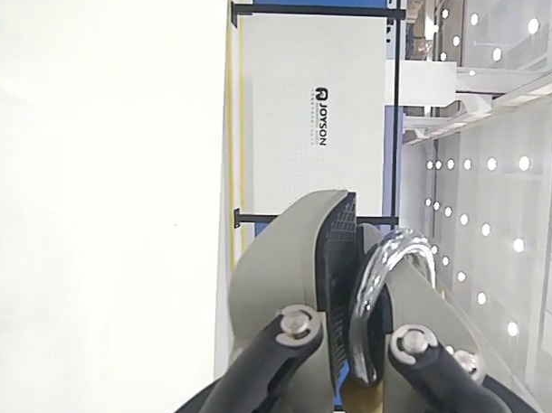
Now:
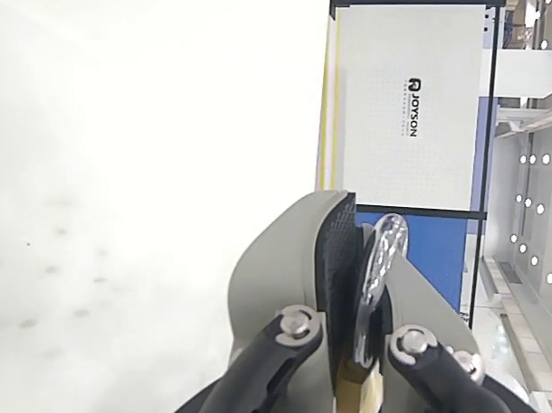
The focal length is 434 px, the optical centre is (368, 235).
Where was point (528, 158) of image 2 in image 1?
[435, 164]
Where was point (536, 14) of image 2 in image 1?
[434, 27]
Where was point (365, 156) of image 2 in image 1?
[274, 165]
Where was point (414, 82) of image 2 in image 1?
[321, 92]
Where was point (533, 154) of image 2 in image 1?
[438, 159]
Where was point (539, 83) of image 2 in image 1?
[441, 93]
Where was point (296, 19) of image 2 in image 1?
[192, 27]
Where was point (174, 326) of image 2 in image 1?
[66, 360]
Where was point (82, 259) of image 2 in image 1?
out of view
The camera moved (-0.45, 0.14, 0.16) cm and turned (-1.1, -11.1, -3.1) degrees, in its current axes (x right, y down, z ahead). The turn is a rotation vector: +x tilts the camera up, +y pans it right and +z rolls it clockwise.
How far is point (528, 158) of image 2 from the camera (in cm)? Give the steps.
Same point in image 1: (435, 164)
Lens distortion: small
Without the rotation = (435, 164) rotated by (1.1, 11.1, 3.1) degrees = (530, 158)
Disparity in x = 530 − 528 = 2 px, too small to triangulate
Estimated depth ≈ 989.4 cm
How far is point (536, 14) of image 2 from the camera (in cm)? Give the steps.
Same point in image 1: (434, 27)
Lens distortion: small
Without the rotation = (434, 27) rotated by (1.1, 11.1, 3.1) degrees = (537, 12)
Disparity in y = 12 − 14 = -2 px, too small to triangulate
Estimated depth ≈ 906.9 cm
